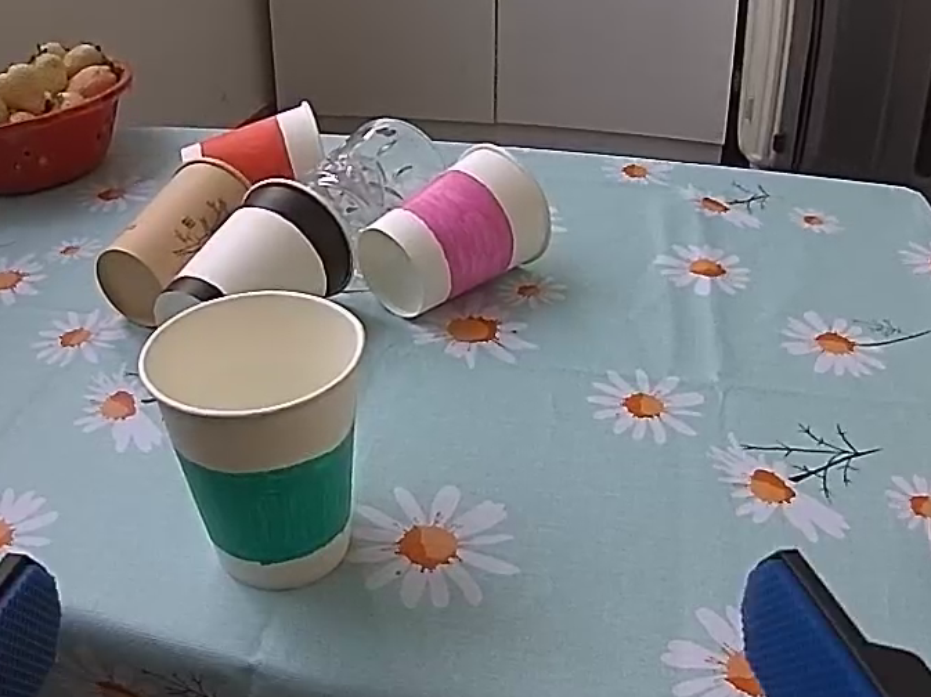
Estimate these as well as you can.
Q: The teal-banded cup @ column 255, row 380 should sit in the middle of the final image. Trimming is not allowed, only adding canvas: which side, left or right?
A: left
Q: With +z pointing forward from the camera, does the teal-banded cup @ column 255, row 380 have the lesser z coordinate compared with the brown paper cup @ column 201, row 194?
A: yes
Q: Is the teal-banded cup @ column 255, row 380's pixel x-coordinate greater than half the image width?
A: no
